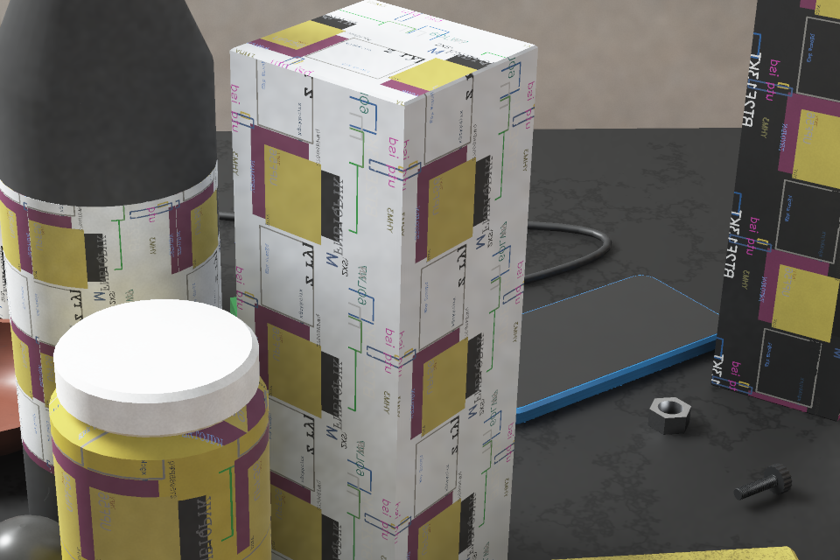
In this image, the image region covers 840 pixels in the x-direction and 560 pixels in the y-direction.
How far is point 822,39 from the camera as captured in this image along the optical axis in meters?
0.672

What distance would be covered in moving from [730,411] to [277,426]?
0.240m

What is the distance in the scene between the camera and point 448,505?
59.3 centimetres

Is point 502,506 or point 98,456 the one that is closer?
point 98,456

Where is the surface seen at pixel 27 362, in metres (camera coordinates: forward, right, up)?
(0.602, -0.139, -0.029)

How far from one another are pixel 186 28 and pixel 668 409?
11.29 inches

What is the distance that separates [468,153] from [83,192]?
0.128 meters

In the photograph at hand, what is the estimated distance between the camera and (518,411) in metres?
0.725

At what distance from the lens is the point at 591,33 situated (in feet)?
3.774

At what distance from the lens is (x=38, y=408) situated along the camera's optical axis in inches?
23.92

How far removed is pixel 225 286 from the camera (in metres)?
0.834

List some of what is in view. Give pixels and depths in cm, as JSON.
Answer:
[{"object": "jar", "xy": [161, 436], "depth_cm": 50.2}]

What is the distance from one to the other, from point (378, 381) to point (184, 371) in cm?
7.0

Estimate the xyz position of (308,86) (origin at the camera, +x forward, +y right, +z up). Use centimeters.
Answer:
(52.2, -3.4, 5.9)

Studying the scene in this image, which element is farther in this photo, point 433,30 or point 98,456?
point 433,30

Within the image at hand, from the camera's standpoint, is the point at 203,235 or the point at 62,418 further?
the point at 203,235

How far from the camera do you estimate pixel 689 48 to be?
1.161 metres

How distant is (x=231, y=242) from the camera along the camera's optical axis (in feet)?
2.876
